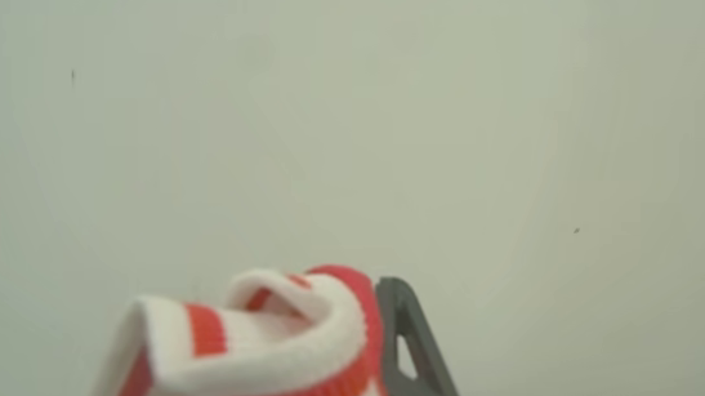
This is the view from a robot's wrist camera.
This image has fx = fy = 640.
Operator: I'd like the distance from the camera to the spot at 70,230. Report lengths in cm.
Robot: Somewhere near 67.0 centimetres.
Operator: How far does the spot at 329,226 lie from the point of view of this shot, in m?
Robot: Approximately 0.686 metres.
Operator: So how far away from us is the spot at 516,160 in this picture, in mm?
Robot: Close to 679 millimetres.
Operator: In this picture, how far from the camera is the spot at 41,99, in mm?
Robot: That's 643 millimetres.
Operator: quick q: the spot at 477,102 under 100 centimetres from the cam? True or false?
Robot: True.
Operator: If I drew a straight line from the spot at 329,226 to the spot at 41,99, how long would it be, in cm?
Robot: My estimate is 30.7 centimetres.
